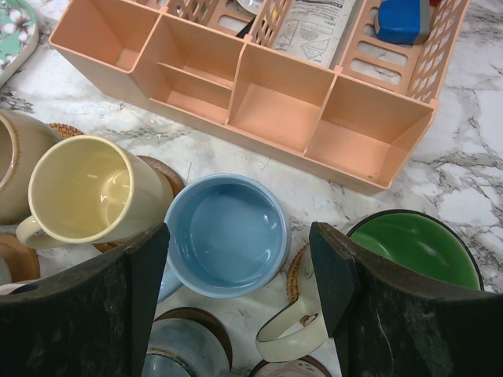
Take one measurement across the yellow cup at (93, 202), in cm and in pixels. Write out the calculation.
Real size ≈ 7.9 cm
Edges: (87, 135), (97, 242)
Size in the image = sqrt((97 - 87)^2 + (242 - 135)^2) = 107 px
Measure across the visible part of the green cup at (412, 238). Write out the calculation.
Real size ≈ 7.7 cm
Edges: (364, 218), (477, 267)
Size in the image = sqrt((477 - 364)^2 + (267 - 218)^2) = 123 px
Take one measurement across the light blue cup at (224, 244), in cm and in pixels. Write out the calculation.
Real size ≈ 8.9 cm
Edges: (224, 174), (224, 298)
Size in the image = 298 - 174 = 124 px
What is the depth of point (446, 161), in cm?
32.2
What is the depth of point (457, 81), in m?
0.338
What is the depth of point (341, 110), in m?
0.298
